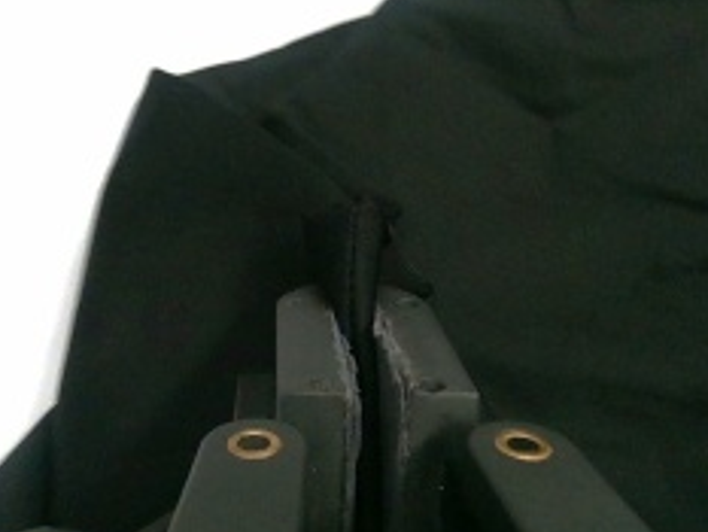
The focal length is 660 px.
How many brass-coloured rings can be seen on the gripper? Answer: Two
Checking: how far is the cloth at column 372, row 244 from my camera right now? Answer: Its depth is about 11.6 cm.
Could you work out the distance between the cloth at column 372, row 244 and pixel column 654, row 186? Answer: About 11.3 cm, straight-line.
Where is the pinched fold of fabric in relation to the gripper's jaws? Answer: The pinched fold is between the gripper's two jaws.
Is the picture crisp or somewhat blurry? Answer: Somewhat blurry
